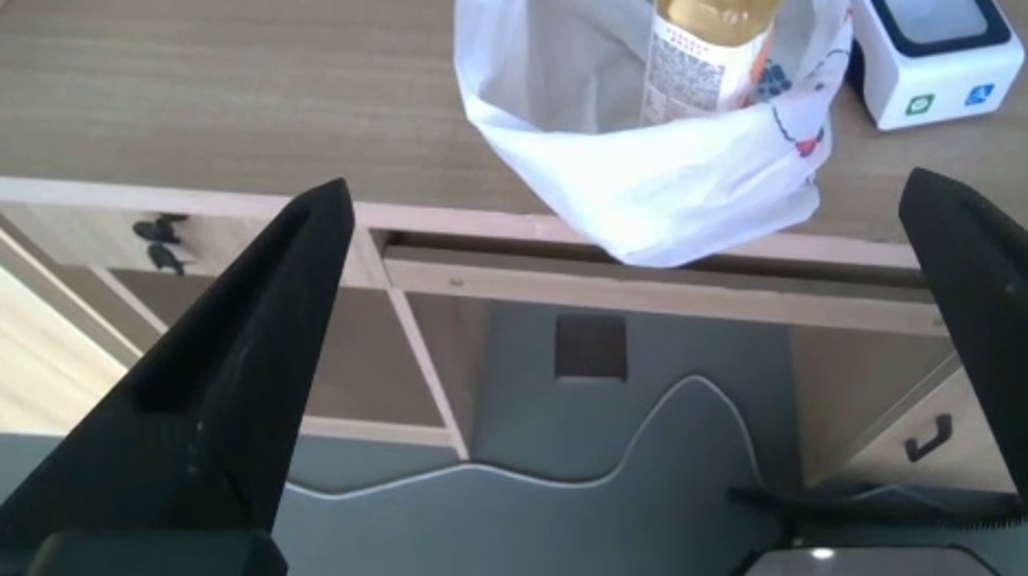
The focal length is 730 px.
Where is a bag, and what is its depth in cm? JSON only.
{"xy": [680, 187], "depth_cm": 36.3}
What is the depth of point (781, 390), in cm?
106.4
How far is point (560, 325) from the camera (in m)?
1.13
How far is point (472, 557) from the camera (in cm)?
94.6
